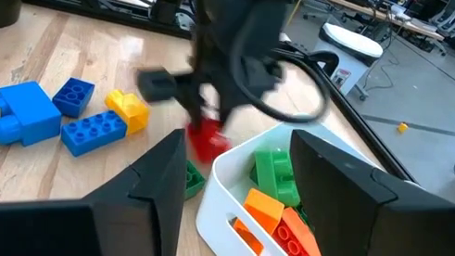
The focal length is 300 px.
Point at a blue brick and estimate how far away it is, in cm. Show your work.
Position in the image: (98, 130)
Opposite edges: (64, 143), (121, 120)
Apparent span = √((121 − 64)² + (143 − 120)²) = 61 px
True span ≈ 6.5 cm
Depth = focal length × true span / apparent span = 300 × 6.5 / 61 = 32.0 cm
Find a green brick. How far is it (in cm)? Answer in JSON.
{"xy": [276, 183], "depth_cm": 32.1}
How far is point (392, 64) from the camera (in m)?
4.013
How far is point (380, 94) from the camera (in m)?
3.057
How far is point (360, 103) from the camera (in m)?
2.742
